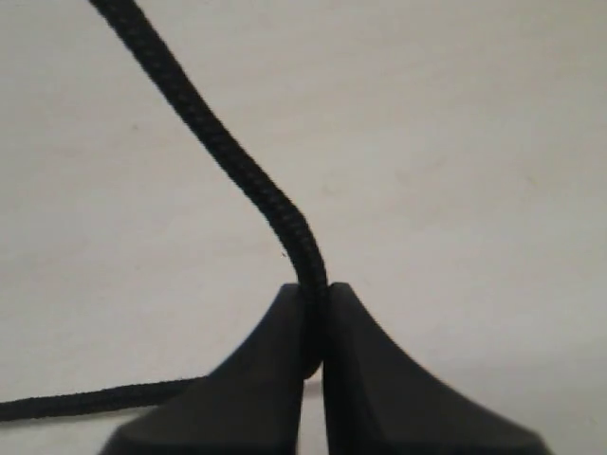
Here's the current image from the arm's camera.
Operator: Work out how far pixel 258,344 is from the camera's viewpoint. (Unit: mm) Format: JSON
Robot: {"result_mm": 84}
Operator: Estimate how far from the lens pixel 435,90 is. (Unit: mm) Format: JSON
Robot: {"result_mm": 273}
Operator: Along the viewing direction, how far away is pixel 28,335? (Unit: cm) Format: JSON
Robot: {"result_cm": 24.5}
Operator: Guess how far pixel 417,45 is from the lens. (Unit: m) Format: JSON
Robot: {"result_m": 0.288}
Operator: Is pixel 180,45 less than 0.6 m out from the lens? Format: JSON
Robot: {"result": true}
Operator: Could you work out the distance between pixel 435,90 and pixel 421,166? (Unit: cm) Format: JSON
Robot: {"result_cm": 5.1}
